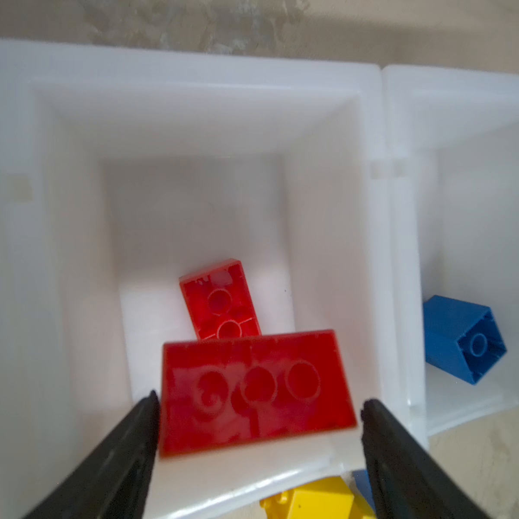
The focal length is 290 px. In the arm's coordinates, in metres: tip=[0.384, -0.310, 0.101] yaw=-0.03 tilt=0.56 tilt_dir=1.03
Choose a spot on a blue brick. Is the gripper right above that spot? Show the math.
Blue brick: at (462, 337)
Spot straight below the gripper: (265, 417)
Gap right in the image ≈ 0.139 m
Gap up in the image ≈ 0.003 m
Image right, in the arm's axes = (cos(yaw), sin(yaw)) = (cos(-0.03), sin(-0.03)) = (1.000, -0.030)
Image up, in the arm's axes = (-sin(yaw), cos(yaw)) = (0.030, 1.000)
Move = gap right × image right + gap up × image up = 0.139 × (1.000, -0.030) + 0.003 × (0.030, 1.000) = (0.139, -0.001) m
Target = tip + move = (0.384, -0.310) + (0.139, -0.001) = (0.523, -0.311) m
Length of the move = √(0.139² + (-0.001)²) = 0.139 m
Lined up (within 0.02 m)? 0.139 ≥ 0.02, so no
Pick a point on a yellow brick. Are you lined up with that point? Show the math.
Yellow brick: at (321, 500)
Spot straight below the gripper: (265, 417)
Gap right in the image ≈ 0.046 m
Gap up in the image ≈ -0.073 m
Image right, in the arm's axes = (cos(yaw), sin(yaw)) = (cos(-0.03), sin(-0.03)) = (1.000, -0.030)
Image up, in the arm's axes = (-sin(yaw), cos(yaw)) = (0.030, 1.000)
Move = gap right × image right + gap up × image up = 0.046 × (1.000, -0.030) + (-0.073) × (0.030, 1.000) = (0.044, -0.074) m
Target = tip + move = (0.384, -0.310) + (0.044, -0.074) = (0.428, -0.384) m
Length of the move = √(0.044² + (-0.074)²) = 0.086 m
Lined up (within 0.02 m)? 0.086 ≥ 0.02, so no
